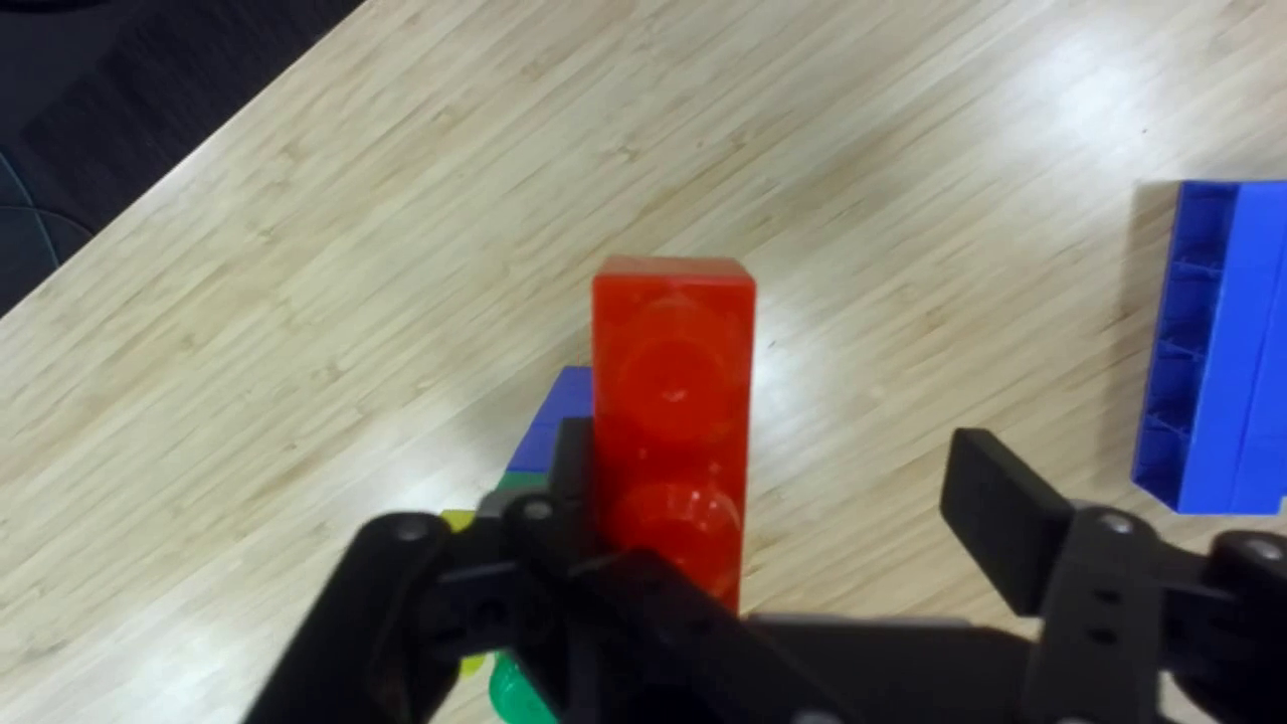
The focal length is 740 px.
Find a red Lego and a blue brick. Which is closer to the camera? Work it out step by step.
Red Lego: at (672, 330), depth ≈ 13.9 cm
Blue brick: at (1213, 425), depth ≈ 27.8 cm
Depths: 13.9 < 27.8
Answer: red Lego
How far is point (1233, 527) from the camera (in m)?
0.325
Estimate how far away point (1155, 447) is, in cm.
30.6
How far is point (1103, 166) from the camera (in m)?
0.283
